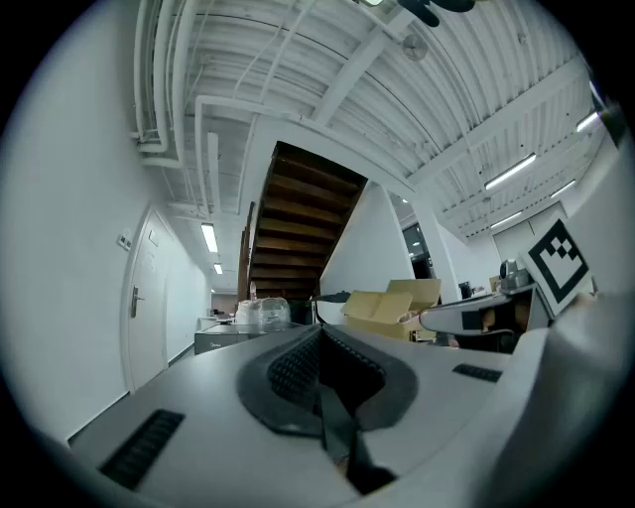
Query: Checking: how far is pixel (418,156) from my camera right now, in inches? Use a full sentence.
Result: Pixel (418,156) sits 63.9 inches from the camera.
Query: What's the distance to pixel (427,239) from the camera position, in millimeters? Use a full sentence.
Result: The estimated depth of pixel (427,239) from the camera is 2024 millimeters.
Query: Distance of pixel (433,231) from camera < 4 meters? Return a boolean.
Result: true
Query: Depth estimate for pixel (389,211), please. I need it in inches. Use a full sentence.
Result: From the viewpoint of this photo, pixel (389,211) is 66.1 inches away.
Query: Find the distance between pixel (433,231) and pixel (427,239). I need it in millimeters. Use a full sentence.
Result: Between pixel (433,231) and pixel (427,239), the distance is 153 millimeters.
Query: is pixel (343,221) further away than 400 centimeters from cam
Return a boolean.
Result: false
